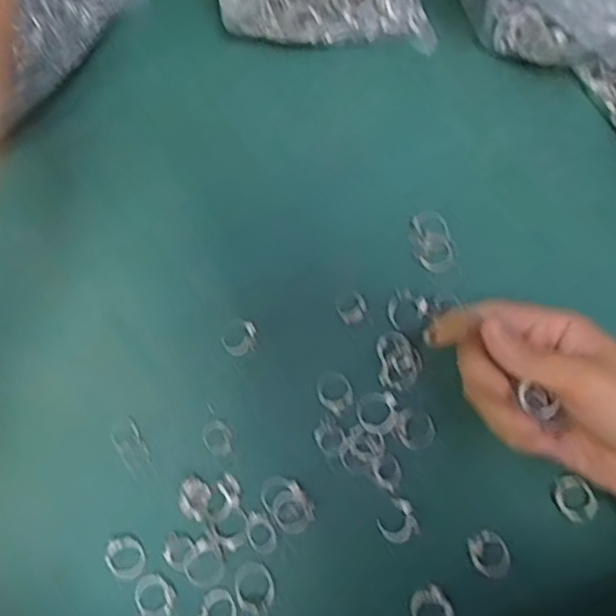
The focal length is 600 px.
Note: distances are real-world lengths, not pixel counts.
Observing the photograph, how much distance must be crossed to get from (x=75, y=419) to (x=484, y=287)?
0.941ft

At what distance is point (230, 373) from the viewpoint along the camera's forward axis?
0.38 meters

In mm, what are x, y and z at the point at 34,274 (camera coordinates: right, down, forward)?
(-184, -22, 377)

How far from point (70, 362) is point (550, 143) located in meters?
0.36

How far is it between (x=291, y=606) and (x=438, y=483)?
4.33 inches

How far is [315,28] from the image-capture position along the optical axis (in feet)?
1.30

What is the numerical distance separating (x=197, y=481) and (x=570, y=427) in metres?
0.20

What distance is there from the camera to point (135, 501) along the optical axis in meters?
0.36

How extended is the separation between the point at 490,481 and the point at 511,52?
11.01 inches

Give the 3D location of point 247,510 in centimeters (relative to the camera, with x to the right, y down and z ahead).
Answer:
(-3.9, 11.9, 36.9)

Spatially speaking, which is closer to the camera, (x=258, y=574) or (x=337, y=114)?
(x=258, y=574)

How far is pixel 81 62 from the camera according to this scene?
38.1 centimetres

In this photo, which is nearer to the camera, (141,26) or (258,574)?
(258,574)

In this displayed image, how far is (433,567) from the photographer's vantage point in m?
0.37

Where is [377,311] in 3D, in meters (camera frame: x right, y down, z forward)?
(0.042, 0.001, 0.398)

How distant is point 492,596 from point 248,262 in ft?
0.80

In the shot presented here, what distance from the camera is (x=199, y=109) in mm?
409

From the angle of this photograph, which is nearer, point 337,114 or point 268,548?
point 268,548

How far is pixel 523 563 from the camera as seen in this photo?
385 mm

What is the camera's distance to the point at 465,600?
37.8cm

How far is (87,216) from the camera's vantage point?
15.32 inches
